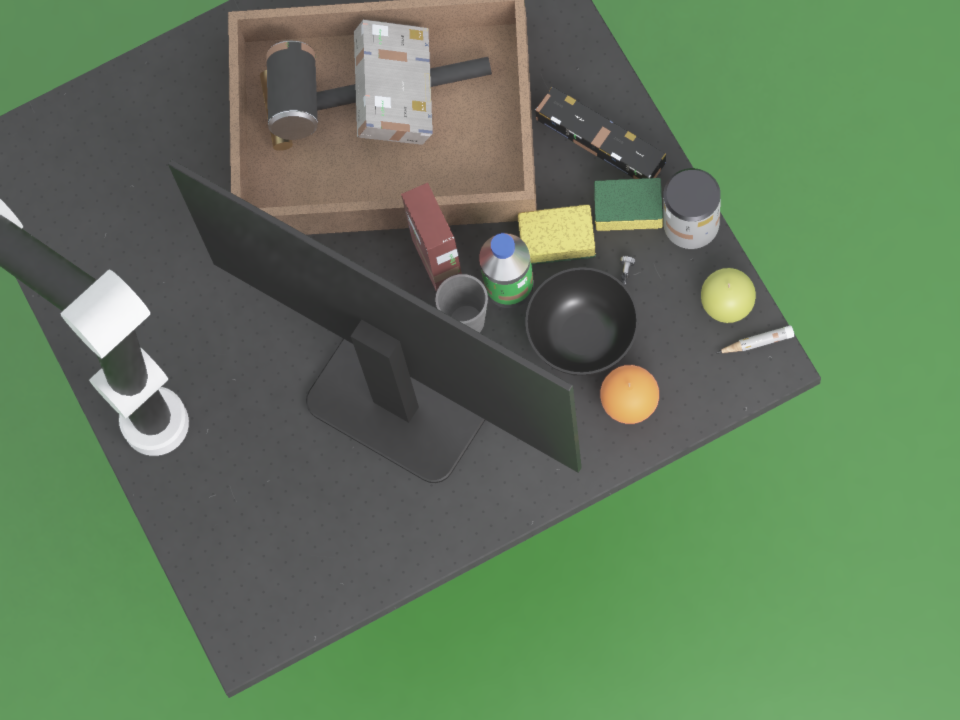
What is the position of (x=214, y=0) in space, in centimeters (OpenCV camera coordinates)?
(-44.9, -60.9, 457.4)

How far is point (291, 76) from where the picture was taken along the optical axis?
3604mm

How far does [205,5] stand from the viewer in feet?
15.00

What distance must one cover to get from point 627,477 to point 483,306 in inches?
11.48

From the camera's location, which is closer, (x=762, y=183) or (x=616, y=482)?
(x=616, y=482)

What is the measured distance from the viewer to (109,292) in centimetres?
294.2

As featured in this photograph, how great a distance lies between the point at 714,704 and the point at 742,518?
0.30m

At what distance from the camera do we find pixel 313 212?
11.665ft

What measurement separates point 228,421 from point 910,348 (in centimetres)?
126.7

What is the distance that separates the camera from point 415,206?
3448 mm

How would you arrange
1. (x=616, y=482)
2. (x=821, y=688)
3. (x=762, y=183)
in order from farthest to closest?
(x=762, y=183) → (x=821, y=688) → (x=616, y=482)

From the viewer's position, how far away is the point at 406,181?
11.937 feet

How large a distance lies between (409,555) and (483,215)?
46.7 cm

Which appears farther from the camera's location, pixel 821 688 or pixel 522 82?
pixel 821 688

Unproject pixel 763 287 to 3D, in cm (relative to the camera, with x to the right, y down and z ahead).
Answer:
(37.4, -9.6, 356.1)

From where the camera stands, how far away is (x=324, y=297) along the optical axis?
330.1 centimetres

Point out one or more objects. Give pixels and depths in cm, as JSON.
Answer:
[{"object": "box", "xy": [392, 82], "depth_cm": 362.2}, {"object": "monitor", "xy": [397, 343], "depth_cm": 327.3}]

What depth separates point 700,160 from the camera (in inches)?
174.24
